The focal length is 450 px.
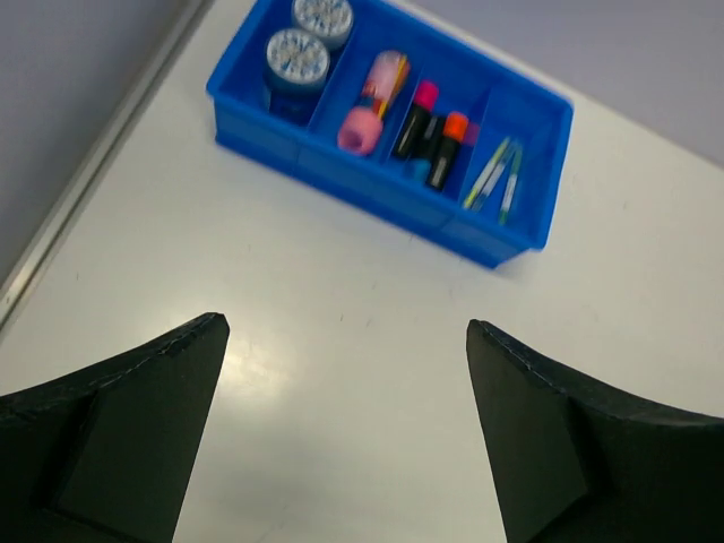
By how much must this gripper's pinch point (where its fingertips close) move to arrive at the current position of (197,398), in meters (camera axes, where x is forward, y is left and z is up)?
(-0.024, 0.041, -0.018)

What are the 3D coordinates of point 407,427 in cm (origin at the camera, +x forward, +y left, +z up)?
(43.4, -4.5, -14.8)

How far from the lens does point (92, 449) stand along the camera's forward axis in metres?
0.078

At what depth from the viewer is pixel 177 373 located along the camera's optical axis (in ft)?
0.367

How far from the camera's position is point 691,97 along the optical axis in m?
0.582

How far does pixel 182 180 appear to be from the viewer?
0.438 meters

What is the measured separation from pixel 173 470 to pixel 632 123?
2.394 ft

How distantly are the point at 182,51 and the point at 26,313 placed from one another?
1.004 ft

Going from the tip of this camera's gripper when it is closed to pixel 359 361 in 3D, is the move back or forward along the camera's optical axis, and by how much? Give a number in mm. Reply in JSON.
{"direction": "forward", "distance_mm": 289}

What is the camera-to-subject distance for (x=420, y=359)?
0.455 meters

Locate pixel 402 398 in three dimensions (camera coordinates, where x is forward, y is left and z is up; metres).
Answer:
(0.440, -0.040, -0.122)

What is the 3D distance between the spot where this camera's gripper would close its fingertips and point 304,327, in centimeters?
29.0

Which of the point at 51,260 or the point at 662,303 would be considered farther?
the point at 662,303

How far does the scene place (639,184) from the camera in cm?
60.3

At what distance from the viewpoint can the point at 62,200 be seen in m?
0.410

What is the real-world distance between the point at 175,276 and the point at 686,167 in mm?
700

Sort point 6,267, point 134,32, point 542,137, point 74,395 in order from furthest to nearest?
1. point 542,137
2. point 134,32
3. point 6,267
4. point 74,395

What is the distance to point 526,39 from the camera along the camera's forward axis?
57.9cm

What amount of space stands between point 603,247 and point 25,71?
617 mm

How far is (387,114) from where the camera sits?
0.509 meters

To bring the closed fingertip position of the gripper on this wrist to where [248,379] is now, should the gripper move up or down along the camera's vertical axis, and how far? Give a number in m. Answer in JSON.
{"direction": "down", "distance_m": 0.079}

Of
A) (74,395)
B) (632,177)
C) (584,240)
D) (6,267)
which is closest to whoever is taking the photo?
(74,395)

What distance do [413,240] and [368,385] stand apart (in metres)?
0.163

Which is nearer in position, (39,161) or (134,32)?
(39,161)

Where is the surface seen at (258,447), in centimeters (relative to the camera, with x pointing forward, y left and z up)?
(39.4, 9.2, -15.3)

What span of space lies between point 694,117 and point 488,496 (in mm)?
575

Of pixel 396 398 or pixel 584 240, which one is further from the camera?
pixel 584 240
